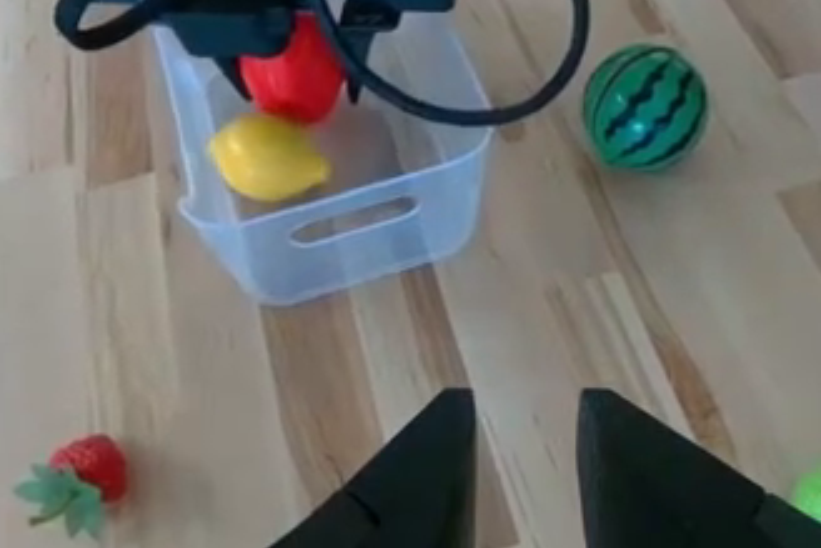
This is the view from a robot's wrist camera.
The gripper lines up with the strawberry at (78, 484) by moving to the left.
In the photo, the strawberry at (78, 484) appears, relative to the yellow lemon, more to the left.
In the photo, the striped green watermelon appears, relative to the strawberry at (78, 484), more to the right.
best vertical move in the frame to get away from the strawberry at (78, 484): up
